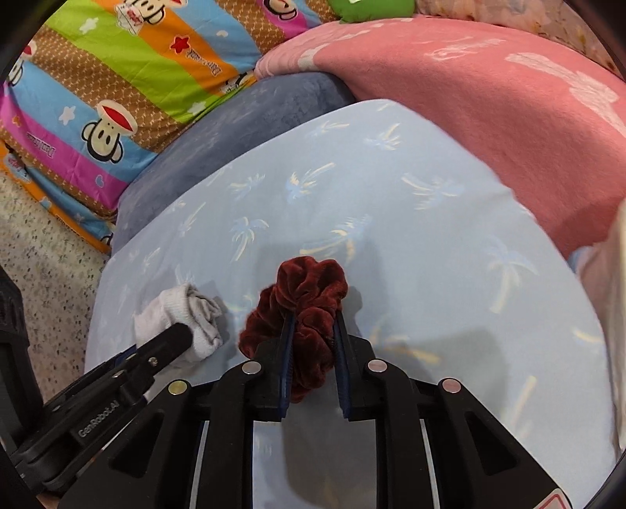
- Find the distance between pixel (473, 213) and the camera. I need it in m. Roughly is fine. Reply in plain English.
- It's roughly 0.14 m from the lens.
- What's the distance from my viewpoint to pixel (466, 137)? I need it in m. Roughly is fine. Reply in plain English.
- 0.28 m, roughly.
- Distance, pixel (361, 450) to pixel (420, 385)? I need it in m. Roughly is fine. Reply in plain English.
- 0.07 m
